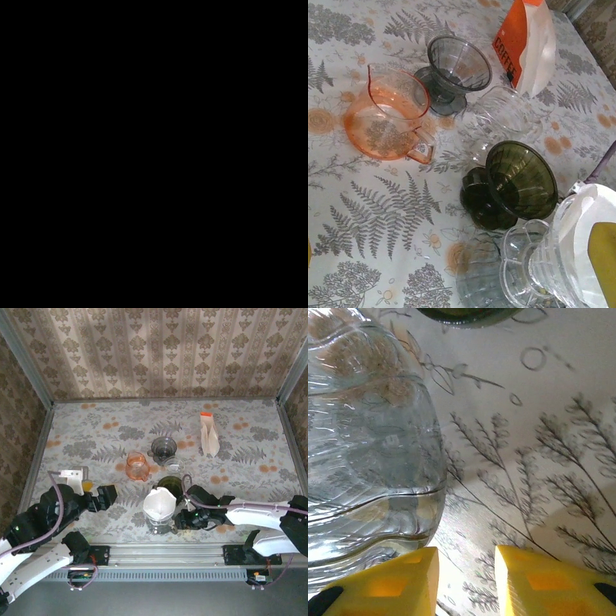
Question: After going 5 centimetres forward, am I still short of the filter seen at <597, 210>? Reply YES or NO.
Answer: YES

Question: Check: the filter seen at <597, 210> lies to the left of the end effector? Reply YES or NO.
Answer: NO

